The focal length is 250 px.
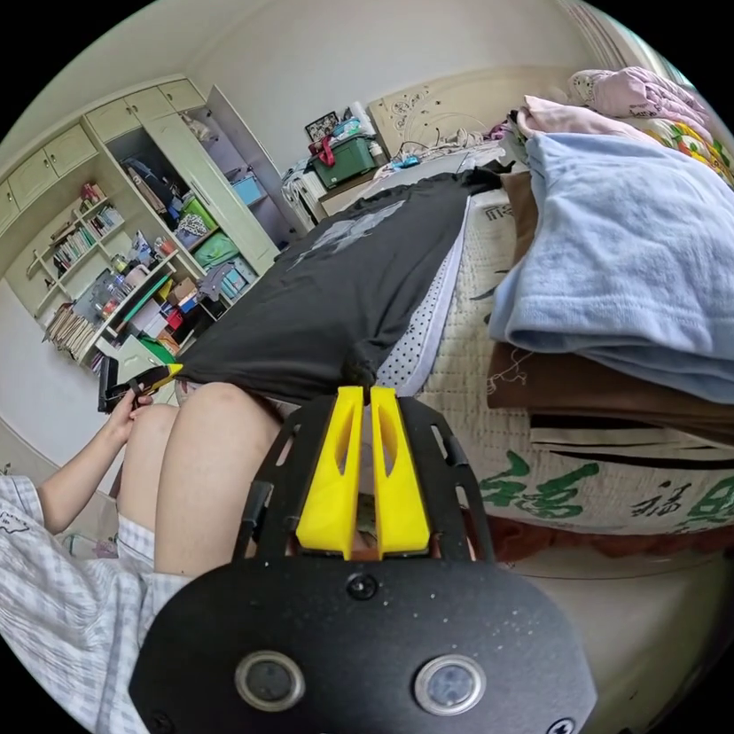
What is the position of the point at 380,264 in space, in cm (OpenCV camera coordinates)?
(1.9, -13.7, 31.7)

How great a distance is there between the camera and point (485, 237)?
30.1 centimetres

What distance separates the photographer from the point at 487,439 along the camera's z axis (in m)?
0.183

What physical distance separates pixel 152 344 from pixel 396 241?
2.455m

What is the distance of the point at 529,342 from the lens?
0.426 ft

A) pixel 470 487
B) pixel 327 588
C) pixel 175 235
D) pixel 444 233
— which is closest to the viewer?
pixel 327 588

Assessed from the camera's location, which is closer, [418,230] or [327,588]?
[327,588]

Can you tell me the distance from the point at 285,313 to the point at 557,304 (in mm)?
326

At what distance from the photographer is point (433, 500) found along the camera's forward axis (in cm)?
6.3

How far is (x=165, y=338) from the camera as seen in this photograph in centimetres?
196.2

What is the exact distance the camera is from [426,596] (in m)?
0.036

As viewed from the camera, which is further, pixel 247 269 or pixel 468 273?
pixel 247 269

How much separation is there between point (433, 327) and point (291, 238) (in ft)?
11.113

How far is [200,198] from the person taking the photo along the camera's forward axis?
1.849 metres

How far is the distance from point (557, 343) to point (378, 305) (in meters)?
0.169

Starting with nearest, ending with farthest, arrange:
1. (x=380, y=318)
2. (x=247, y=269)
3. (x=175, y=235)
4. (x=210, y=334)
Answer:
(x=380, y=318) < (x=210, y=334) < (x=175, y=235) < (x=247, y=269)

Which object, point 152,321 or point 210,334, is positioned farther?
point 152,321

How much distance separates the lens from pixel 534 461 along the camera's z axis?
164mm

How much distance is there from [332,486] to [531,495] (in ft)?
0.707

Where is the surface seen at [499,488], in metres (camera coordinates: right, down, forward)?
(0.128, 0.113, 0.199)

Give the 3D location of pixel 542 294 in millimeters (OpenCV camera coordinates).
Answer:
(103, -44, 122)

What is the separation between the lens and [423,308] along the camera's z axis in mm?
227

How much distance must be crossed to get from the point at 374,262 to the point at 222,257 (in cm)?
261.2
